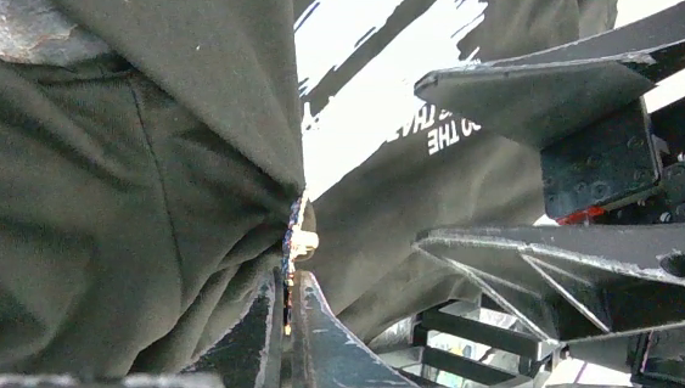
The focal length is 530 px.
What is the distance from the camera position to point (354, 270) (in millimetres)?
243

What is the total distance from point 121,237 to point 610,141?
0.654 feet

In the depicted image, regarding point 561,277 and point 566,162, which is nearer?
point 561,277

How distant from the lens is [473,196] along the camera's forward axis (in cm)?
33.7

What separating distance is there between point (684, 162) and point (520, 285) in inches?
2.94

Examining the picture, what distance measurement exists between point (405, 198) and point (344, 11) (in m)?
0.099

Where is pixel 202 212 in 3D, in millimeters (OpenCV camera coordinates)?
(-50, 7, 185)

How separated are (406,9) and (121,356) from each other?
0.207m

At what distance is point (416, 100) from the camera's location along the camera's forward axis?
283mm

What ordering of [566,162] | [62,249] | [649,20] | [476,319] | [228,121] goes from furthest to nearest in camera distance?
1. [476,319]
2. [566,162]
3. [649,20]
4. [228,121]
5. [62,249]

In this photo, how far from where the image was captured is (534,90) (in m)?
0.222

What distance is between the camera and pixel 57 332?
0.148m

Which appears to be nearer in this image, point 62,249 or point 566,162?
point 62,249

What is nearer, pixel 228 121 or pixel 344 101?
pixel 228 121

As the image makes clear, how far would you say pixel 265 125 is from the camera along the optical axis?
0.617 feet

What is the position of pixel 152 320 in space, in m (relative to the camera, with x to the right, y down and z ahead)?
(-0.065, 0.043, 0.173)

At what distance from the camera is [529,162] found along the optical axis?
39.2 centimetres

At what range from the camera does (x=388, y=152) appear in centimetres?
26.8

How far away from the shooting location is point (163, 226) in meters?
0.172

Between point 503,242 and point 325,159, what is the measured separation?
85mm

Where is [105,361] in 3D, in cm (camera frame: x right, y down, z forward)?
(-7.6, 5.4, 15.9)

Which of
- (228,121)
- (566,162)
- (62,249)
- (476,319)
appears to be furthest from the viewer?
(476,319)

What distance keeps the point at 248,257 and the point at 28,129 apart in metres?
0.090
